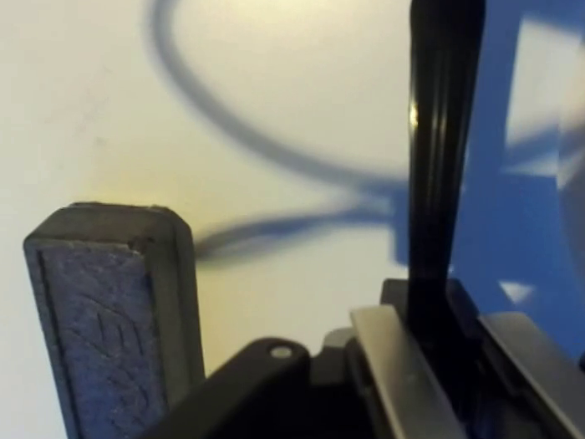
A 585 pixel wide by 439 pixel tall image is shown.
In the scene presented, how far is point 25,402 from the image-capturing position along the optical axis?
0.311m

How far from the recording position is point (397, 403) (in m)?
0.098

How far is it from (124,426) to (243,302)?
72mm

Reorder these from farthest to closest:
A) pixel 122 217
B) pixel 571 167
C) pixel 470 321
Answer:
1. pixel 122 217
2. pixel 571 167
3. pixel 470 321

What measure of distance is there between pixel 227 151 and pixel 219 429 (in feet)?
0.464

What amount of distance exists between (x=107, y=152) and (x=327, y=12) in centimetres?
9.9

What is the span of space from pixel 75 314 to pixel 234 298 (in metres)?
0.061

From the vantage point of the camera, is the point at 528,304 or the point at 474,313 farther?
the point at 528,304

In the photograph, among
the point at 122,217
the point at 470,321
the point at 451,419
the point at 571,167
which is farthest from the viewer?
the point at 122,217

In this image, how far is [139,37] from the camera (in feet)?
0.700

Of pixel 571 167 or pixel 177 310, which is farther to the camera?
pixel 177 310

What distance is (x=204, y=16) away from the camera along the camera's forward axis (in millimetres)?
205

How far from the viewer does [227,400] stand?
0.104 m

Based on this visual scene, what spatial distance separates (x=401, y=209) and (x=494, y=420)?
10.3cm

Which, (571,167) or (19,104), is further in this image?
(19,104)

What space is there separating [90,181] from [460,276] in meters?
0.147

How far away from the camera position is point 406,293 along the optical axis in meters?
0.144

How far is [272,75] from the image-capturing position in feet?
0.685

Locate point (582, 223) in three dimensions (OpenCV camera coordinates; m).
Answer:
(0.098, 0.001, 0.205)

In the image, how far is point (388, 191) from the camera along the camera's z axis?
217 millimetres

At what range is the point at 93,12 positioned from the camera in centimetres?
21.3

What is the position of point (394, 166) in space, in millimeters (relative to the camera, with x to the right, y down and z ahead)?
(35, -18, 213)

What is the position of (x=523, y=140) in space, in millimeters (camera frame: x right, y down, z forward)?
(75, -26, 198)
